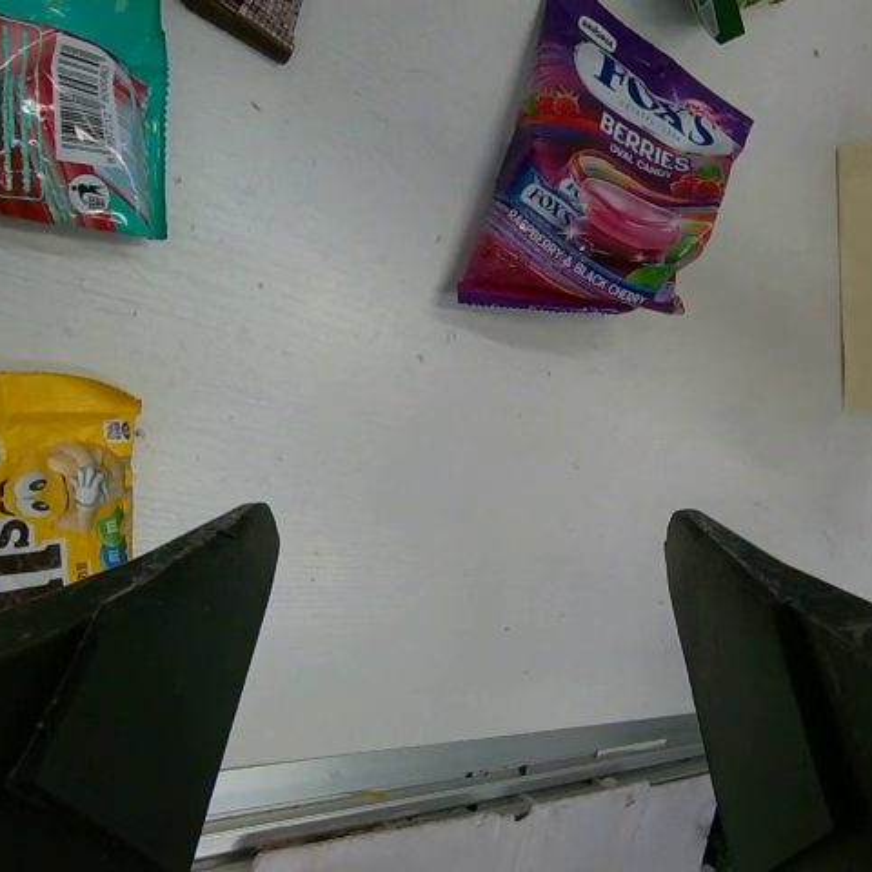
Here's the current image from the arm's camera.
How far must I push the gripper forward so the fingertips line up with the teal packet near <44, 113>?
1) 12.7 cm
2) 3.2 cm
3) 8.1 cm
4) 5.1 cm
1
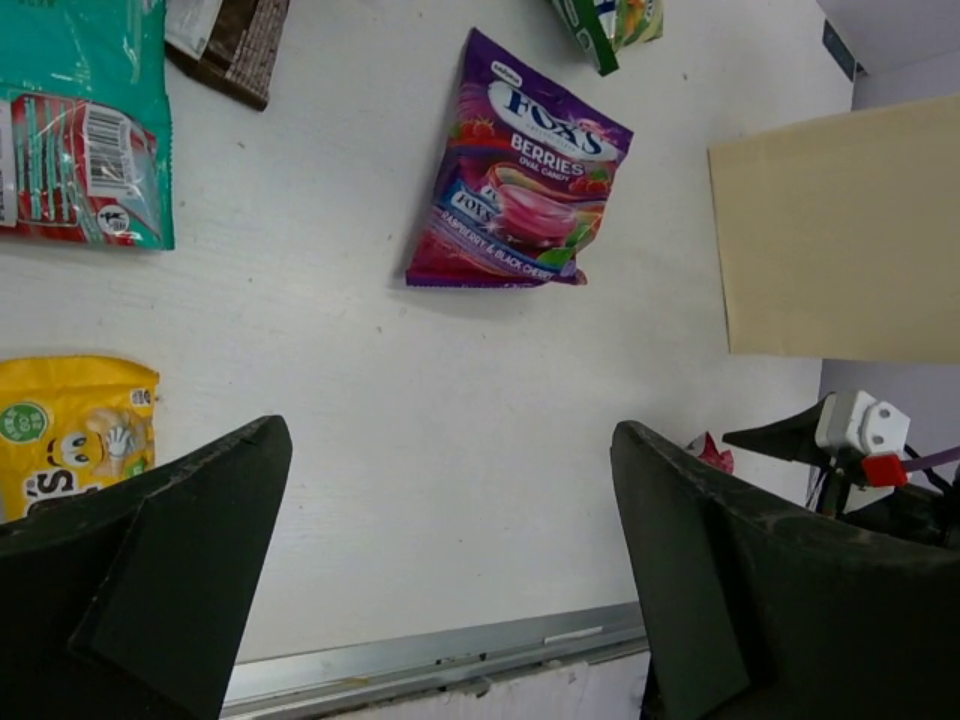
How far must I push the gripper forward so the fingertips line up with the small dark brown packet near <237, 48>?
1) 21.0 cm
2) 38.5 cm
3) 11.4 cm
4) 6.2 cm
1
